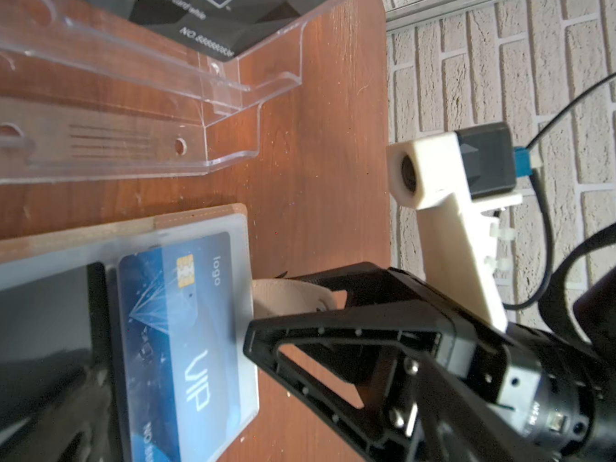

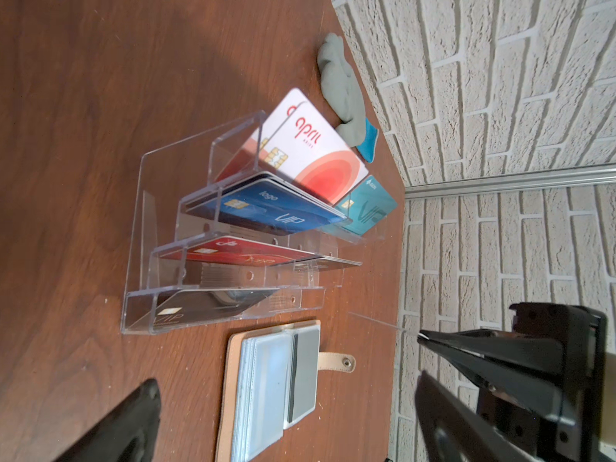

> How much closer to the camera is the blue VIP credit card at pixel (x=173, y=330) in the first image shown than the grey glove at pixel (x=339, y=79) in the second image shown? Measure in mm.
239 millimetres
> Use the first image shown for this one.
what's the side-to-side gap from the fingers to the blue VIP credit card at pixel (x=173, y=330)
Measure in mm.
33 millimetres left
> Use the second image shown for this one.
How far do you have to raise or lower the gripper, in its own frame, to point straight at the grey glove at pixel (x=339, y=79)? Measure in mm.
113 millimetres up
